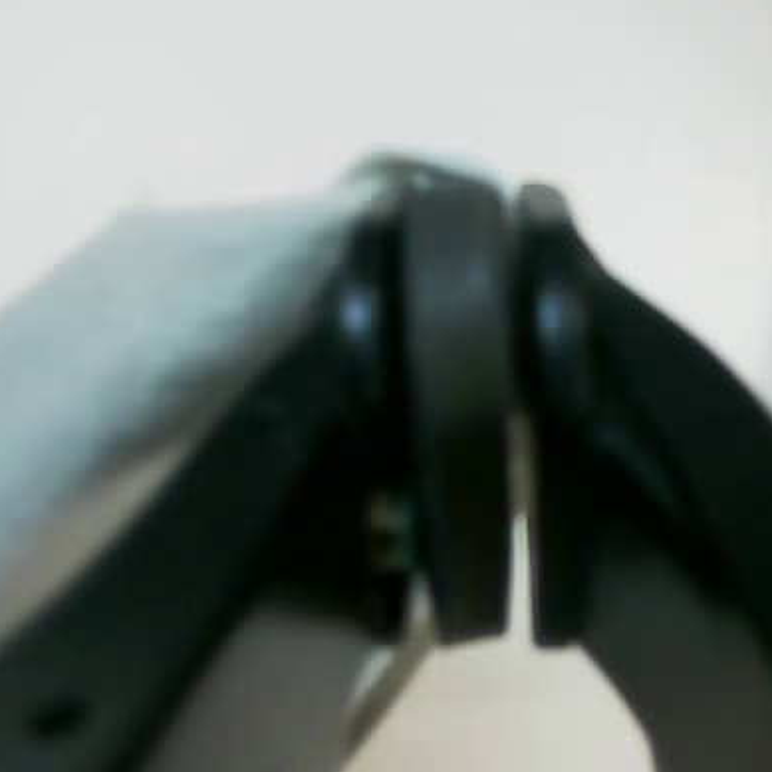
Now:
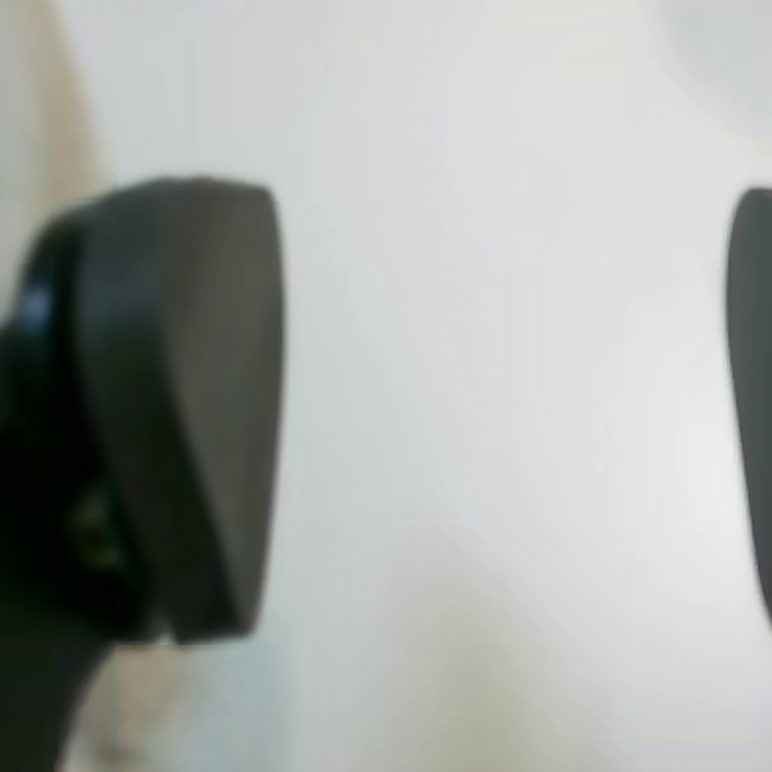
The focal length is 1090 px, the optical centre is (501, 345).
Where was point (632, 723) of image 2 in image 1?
out of view
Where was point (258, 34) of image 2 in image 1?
out of view
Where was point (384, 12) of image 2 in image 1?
out of view
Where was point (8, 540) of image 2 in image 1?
on the gripper
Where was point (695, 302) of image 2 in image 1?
out of view
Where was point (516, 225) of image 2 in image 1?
out of view
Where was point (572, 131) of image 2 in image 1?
out of view
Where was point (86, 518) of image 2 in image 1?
on the gripper
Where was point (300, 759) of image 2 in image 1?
out of view
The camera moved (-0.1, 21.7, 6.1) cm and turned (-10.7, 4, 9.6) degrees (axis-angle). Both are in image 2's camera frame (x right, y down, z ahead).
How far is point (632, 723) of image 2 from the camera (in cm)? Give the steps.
Match in image 1: out of view, so can't triangulate
Estimated depth ≈ 18.2 cm
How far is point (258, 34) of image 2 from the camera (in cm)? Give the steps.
Match in image 1: out of view, so can't triangulate
Estimated depth ≈ 17.2 cm
